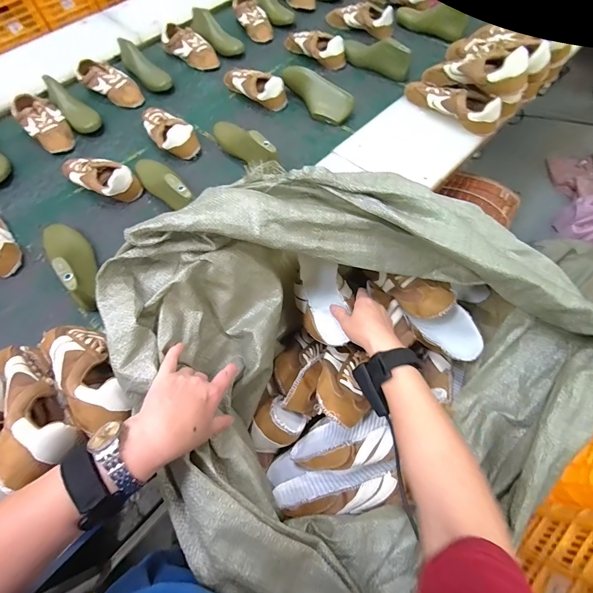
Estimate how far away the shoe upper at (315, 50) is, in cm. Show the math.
Edge pixels: (284, 41), (345, 56)
Physical size ≈ 20.0 cm
Size in pixels = √((345 − 284)² + (56 − 41)²) = 63 px
Focal length ≈ 320 px
Depth = focal length × physical size / size in pixels = 320 × 20.0 / 63 = 101.6 cm
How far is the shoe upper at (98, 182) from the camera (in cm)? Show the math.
Edge pixels: (63, 163), (143, 190)
Physical size ≈ 20.8 cm
Size in pixels = √((143 − 63)² + (190 − 163)²) = 84 px
Depth = focal length × physical size / size in pixels = 320 × 20.8 / 84 = 79.2 cm
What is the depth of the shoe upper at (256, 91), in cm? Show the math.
Edge pixels: (226, 72), (287, 102)
Physical size ≈ 20.0 cm
Size in pixels = √((287 − 226)² + (102 − 72)²) = 68 px
Depth = focal length × physical size / size in pixels = 320 × 20.0 / 68 = 94.1 cm
